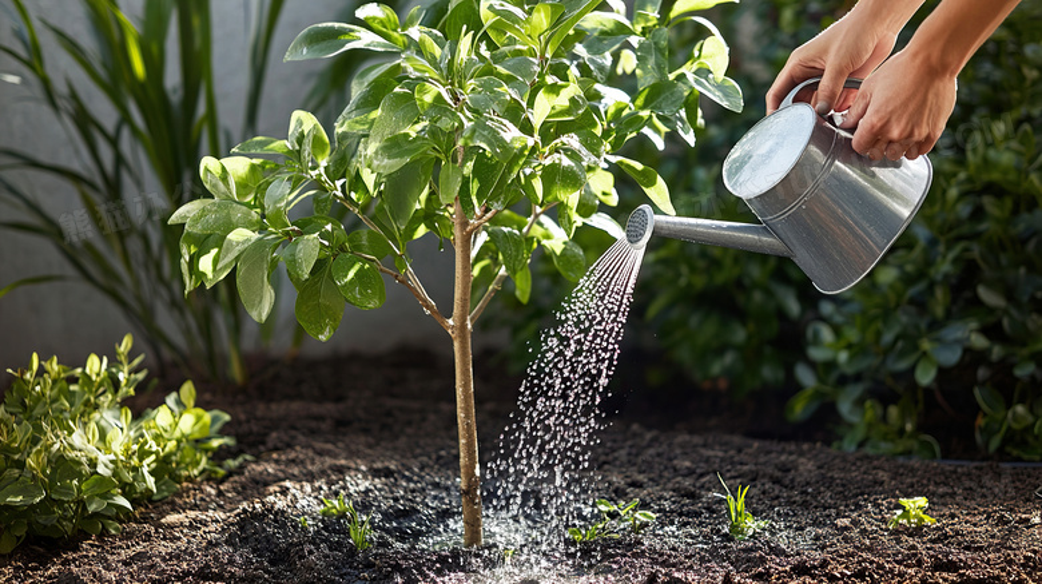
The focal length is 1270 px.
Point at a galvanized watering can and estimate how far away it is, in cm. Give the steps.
Position in the image: (806, 197)
Edge pixels: (629, 215), (929, 189)
Span in the image = sqrt((929 - 629)^2 + (215 - 189)^2) = 301 px
True span: about 30.3 cm
Depth = focal length * true span / span in the image = 1270 * 30.3 / 301 = 127.8 cm
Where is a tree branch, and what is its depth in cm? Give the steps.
Position in the image: (394, 247)
Edge pixels: (319, 171), (450, 332)
Span in the image = sqrt((450 - 319)^2 + (332 - 171)^2) = 208 px
True span: about 23.9 cm
Depth = focal length * true span / span in the image = 1270 * 23.9 / 208 = 145.9 cm
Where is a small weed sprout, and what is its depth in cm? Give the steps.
Position in the image: (615, 520)
Edge pixels: (568, 533), (653, 513)
Span in the image = sqrt((653 - 568)^2 + (533 - 513)^2) = 87 px
True span: about 10.7 cm
Depth = focal length * true span / span in the image = 1270 * 10.7 / 87 = 156.2 cm
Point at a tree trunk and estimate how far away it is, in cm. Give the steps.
Position in the image: (465, 384)
Edge pixels: (457, 199), (470, 544)
Span in the image = sqrt((470 - 457)^2 + (544 - 199)^2) = 345 px
True span: about 40.3 cm
Depth = focal length * true span / span in the image = 1270 * 40.3 / 345 = 148.4 cm
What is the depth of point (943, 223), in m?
1.880
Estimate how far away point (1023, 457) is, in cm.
175.8
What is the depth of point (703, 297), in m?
2.322
